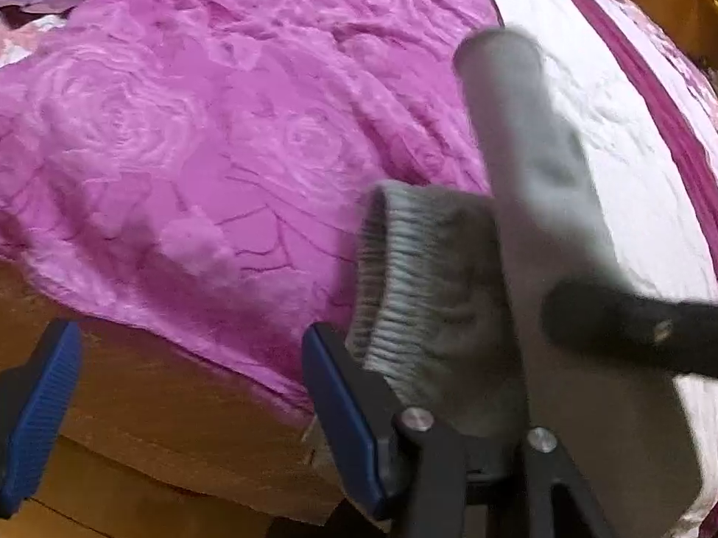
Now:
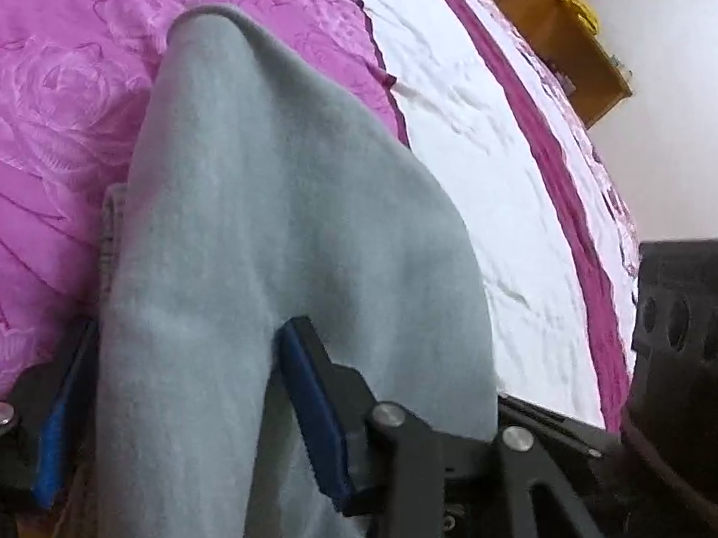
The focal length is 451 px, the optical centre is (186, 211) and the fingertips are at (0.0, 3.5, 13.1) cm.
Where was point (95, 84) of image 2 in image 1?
[325, 138]
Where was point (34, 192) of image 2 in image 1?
[301, 201]
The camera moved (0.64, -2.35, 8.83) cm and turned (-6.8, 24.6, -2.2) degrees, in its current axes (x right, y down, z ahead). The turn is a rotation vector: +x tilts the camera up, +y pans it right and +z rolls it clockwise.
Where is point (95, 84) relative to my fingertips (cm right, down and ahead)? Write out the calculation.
In image 1: (325, 138)
Lens distortion: too large to triangulate
Depth by eye ≈ 16.8 cm
Right of the camera ≈ -3.5 cm
Down from the camera ≈ -4.9 cm
From the fingertips = (right, down, depth) - fingertips = (-3.5, -4.9, 16.8) - (0.0, 3.5, 13.1) = (-3.5, -8.4, 3.7) cm
Would the fingertips close on that exact spot? no
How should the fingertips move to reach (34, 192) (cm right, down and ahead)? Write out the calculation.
In image 1: (301, 201)
Lens distortion: too large to triangulate
Depth by eye ≈ 11.9 cm
Right of the camera ≈ -4.2 cm
Down from the camera ≈ -0.5 cm
From the fingertips = (right, down, depth) - fingertips = (-4.2, -0.5, 11.9) - (0.0, 3.5, 13.1) = (-4.2, -4.0, -1.2) cm
Would the fingertips close on that exact spot? no
